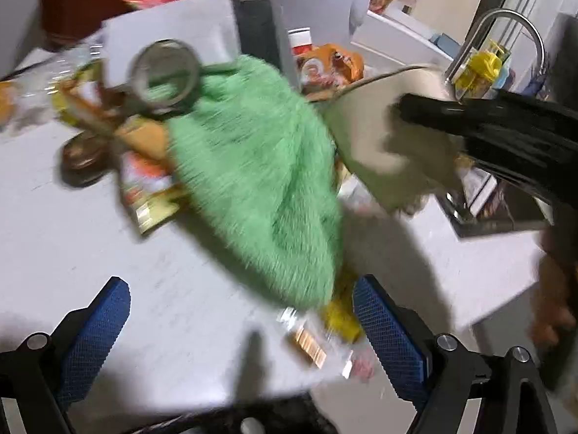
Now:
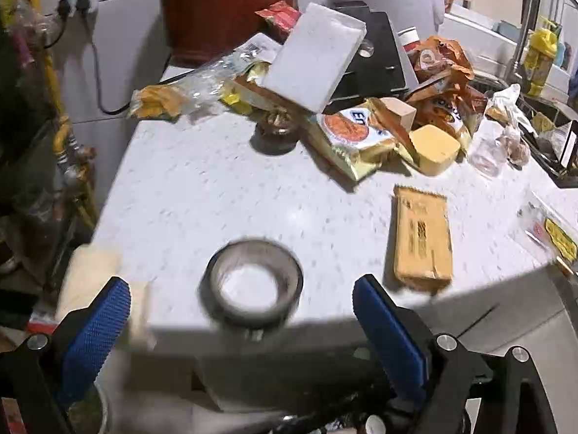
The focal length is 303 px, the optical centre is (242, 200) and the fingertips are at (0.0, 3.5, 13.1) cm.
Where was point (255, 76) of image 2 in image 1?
[84, 81]
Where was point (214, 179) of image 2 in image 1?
[8, 215]
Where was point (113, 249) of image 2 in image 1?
out of view
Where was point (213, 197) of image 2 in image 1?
[2, 238]
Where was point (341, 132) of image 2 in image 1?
[145, 165]
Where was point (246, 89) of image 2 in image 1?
[69, 98]
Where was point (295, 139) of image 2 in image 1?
[102, 168]
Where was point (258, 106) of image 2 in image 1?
[81, 118]
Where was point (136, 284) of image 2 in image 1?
out of view
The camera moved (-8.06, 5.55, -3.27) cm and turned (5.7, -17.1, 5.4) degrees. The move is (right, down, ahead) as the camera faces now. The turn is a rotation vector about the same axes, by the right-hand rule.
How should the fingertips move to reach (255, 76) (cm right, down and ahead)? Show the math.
Match in image 1: (84, 81)
Lens distortion: too large to triangulate
Estimated depth ≈ 28.8 cm
Right of the camera ≈ 1.3 cm
Down from the camera ≈ -12.5 cm
Offset = (right, down, depth) − fingertips = (1.3, -12.5, 28.8) − (0.0, 3.5, 13.1) = (1.3, -16.0, 15.7) cm
Is that point where the fingertips would close? no
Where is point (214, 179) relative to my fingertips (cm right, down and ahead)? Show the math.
Match in image 1: (8, 215)
Lens distortion: too large to triangulate
Estimated depth ≈ 22.6 cm
Right of the camera = (x − centre x) × depth ÷ focal length = (214 − 242) × 22.6 ÷ 303 = -2.1 cm
Down from the camera = (y − centre y) × depth ÷ focal length = (179 − 200) × 22.6 ÷ 303 = -1.6 cm
Offset = (right, down, depth) − fingertips = (-2.1, -1.6, 22.6) − (0.0, 3.5, 13.1) = (-2.1, -5.1, 9.5) cm
Is that point where the fingertips would close? no
